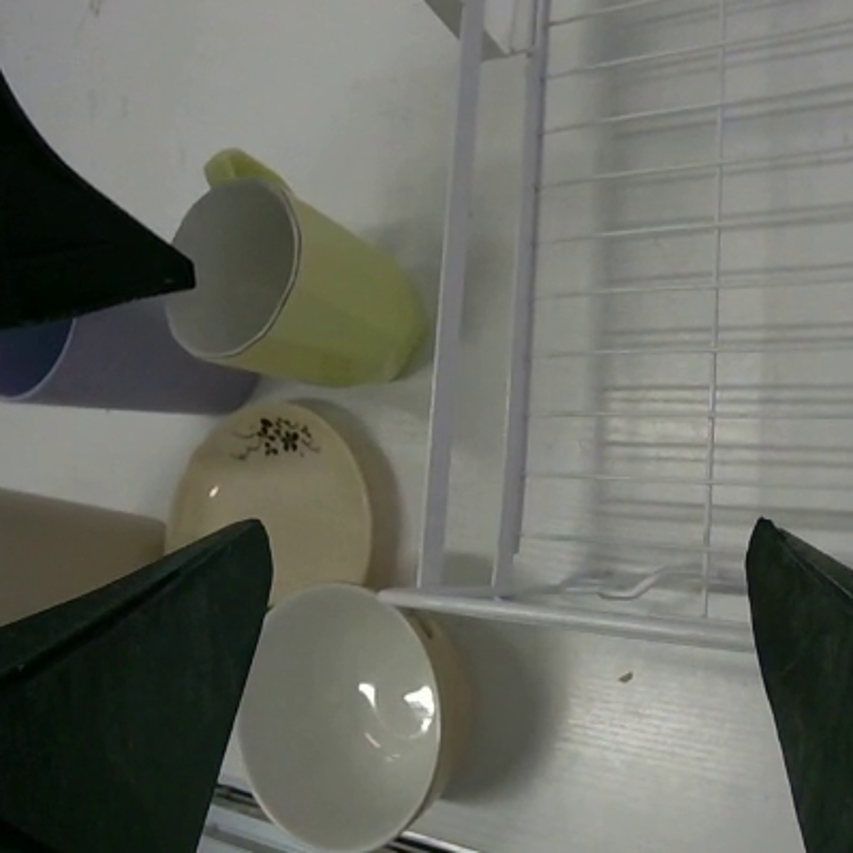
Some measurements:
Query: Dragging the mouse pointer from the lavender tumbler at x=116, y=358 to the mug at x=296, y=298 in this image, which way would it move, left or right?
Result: Right.
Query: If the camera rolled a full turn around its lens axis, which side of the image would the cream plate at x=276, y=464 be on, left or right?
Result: Left.
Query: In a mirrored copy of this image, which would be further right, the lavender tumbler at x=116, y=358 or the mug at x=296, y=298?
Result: The lavender tumbler.
